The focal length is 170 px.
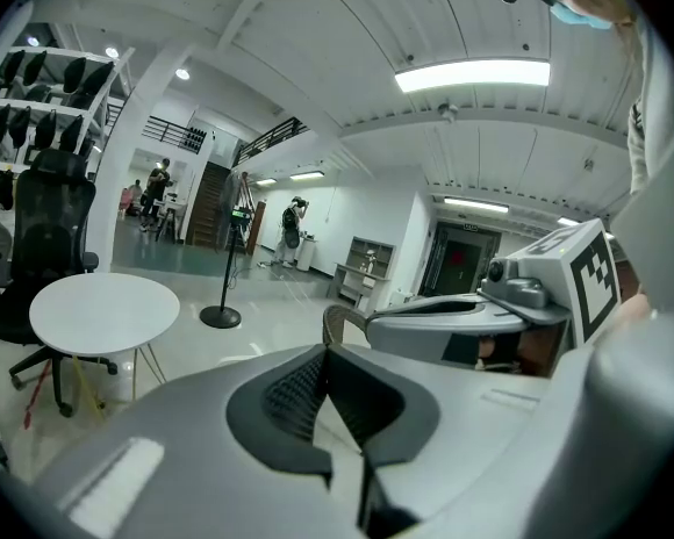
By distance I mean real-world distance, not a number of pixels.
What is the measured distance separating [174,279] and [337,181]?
3813mm

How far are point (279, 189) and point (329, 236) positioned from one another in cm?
300.0

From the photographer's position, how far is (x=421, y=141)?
218.6 centimetres

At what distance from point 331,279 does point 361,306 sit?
1103 millimetres

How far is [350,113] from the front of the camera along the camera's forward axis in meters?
1.986

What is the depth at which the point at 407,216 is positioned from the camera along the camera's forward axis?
2984mm

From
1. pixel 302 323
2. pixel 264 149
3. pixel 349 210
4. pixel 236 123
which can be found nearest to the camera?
pixel 302 323

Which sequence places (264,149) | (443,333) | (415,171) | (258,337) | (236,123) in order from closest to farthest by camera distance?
(443,333)
(258,337)
(415,171)
(264,149)
(236,123)

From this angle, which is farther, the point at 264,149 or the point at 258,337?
the point at 264,149

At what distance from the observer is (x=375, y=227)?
331.9cm

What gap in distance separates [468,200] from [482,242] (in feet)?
12.741

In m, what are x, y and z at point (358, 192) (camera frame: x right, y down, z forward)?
(0.475, -1.681, 3.620)

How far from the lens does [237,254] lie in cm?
341.0

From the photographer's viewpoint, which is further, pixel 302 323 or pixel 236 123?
pixel 236 123

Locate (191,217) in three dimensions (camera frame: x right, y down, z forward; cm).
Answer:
(-302.2, -106.4, 292.0)

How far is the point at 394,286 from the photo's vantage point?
127.79 inches

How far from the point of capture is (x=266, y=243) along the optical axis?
18.061 ft

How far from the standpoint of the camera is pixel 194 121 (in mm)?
5028

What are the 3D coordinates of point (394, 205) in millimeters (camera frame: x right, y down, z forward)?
(1093, -1215, 3132)

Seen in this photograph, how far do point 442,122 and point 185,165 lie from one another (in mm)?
7696

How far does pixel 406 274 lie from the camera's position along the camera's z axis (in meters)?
3.585

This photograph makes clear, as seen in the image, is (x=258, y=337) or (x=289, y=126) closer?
(x=258, y=337)

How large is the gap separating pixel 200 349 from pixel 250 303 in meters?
1.067
